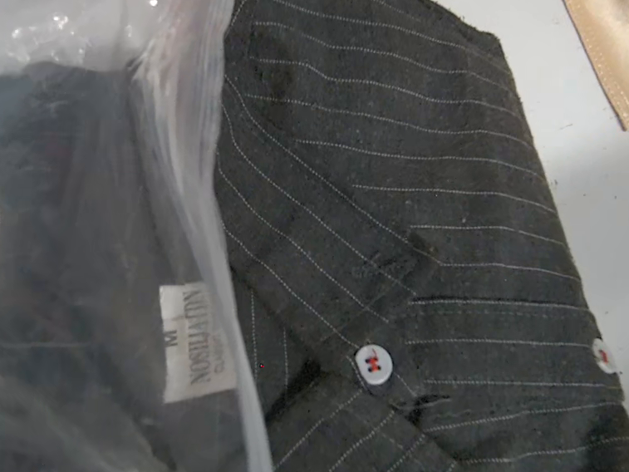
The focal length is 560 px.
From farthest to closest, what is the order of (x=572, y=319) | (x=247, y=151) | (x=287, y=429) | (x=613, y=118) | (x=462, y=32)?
1. (x=613, y=118)
2. (x=462, y=32)
3. (x=572, y=319)
4. (x=247, y=151)
5. (x=287, y=429)

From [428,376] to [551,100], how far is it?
153 mm

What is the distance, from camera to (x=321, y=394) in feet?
0.546

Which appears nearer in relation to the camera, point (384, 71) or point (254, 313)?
point (254, 313)

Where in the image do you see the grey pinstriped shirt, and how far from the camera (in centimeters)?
(422, 264), 19.1 centimeters

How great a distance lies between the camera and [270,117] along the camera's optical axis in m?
0.190

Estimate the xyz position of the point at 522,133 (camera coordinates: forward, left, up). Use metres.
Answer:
(0.241, -0.085, 0.040)

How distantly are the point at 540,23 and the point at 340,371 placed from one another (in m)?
0.200

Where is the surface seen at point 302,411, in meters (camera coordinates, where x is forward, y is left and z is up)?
(0.163, 0.004, -0.048)

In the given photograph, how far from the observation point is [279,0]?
20.7cm

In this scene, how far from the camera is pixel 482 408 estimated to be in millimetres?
181

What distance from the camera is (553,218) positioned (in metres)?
0.226

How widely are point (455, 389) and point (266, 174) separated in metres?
0.088

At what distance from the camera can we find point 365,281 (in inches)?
7.18

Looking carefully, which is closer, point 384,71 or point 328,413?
point 328,413

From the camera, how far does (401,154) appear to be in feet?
0.675

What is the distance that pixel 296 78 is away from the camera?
197 millimetres

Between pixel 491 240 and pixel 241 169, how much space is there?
0.303 feet
